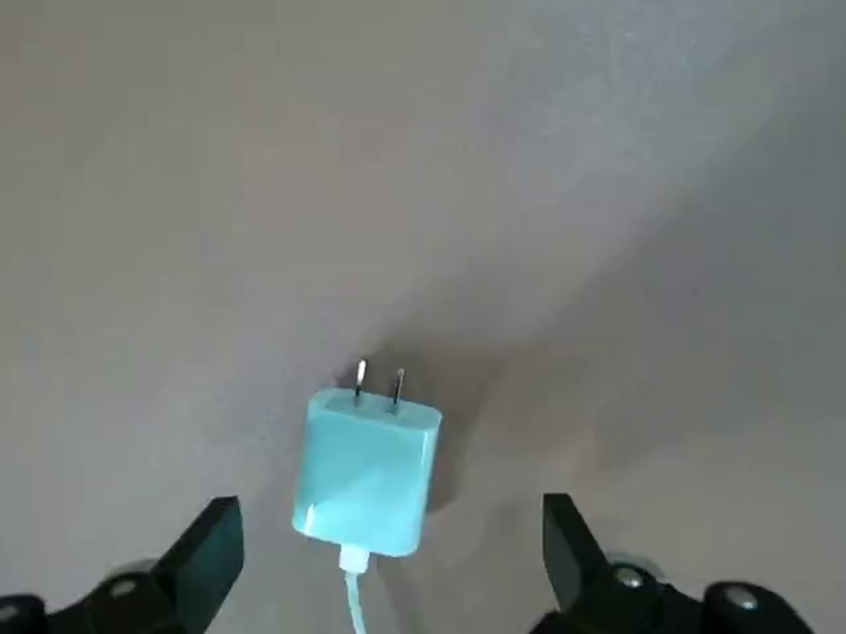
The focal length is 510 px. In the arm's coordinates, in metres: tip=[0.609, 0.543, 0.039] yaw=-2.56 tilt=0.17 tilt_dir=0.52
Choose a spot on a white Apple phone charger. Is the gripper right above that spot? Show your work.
White Apple phone charger: pixel (365, 472)
Where the gripper would land: (397, 496)
Error right in the picture ≈ -0.009 m
Error up in the picture ≈ 0.007 m
Picture right, in the arm's axes = (cos(yaw), sin(yaw)) = (cos(-2.56), sin(-2.56)) = (-0.836, -0.549)
Picture up, in the arm's axes = (-sin(yaw), cos(yaw)) = (0.549, -0.836)
Move = error right * picture right + error up * picture up = -0.009 * (-0.836, -0.549) + 0.007 * (0.549, -0.836) = (0.011, -0.001) m
Goal = tip + move = (0.609, 0.543) + (0.011, -0.001) = (0.620, 0.542) m
Length of the move = sqrt(0.011^2 + (-0.001)^2) = 0.011 m
Lined up (within 0.02 m)? 0.011 < 0.02, so yes
